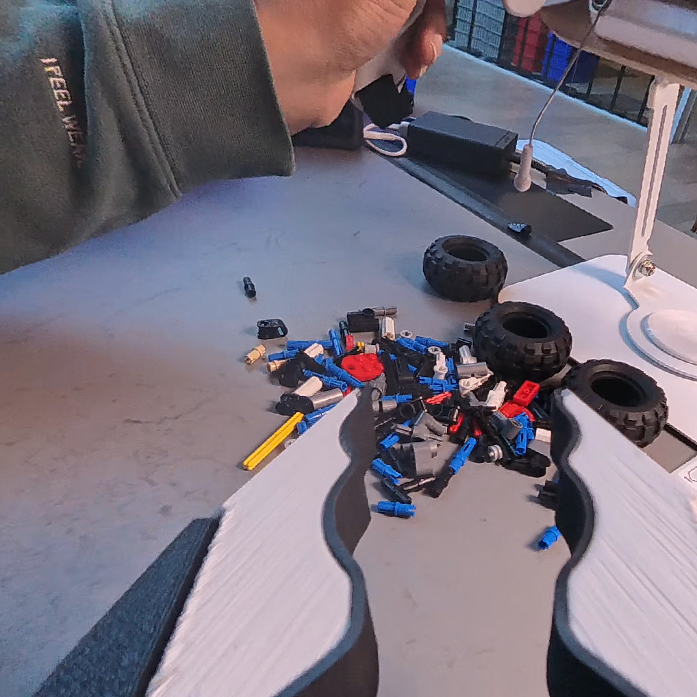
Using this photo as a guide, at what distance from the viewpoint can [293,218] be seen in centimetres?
45.8

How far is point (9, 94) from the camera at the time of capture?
0.880 feet

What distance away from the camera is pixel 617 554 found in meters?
0.073

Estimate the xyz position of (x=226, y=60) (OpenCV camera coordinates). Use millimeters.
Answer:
(-43, -115, 275)

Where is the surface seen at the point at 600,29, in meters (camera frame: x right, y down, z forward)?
(0.131, -0.155, 0.287)

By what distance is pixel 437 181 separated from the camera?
55.2cm

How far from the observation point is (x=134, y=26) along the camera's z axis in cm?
27.2

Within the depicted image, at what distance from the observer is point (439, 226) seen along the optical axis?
0.463 metres

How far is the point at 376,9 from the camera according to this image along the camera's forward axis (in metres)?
0.279

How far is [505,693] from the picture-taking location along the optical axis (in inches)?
6.21

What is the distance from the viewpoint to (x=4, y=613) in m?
0.192

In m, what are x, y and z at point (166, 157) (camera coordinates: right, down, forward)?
(-0.072, -0.079, 0.288)
